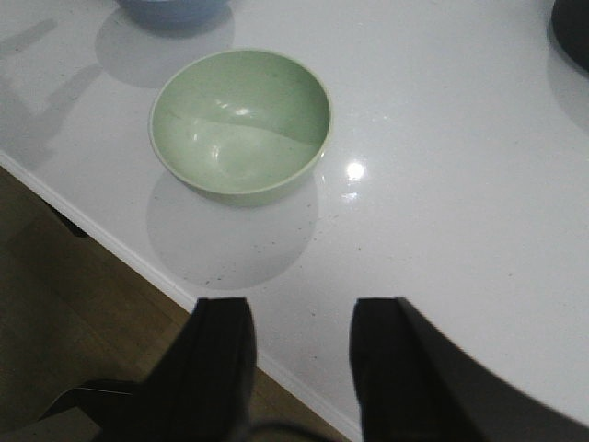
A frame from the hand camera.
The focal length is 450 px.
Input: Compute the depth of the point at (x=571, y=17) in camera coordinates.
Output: 42.0cm
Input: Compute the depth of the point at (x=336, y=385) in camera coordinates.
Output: 30.1cm
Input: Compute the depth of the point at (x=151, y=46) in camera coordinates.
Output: 44.7cm
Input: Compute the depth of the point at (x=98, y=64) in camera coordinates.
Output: 43.5cm
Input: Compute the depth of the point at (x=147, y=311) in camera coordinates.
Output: 108.2cm
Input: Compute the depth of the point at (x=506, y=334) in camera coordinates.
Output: 31.7cm
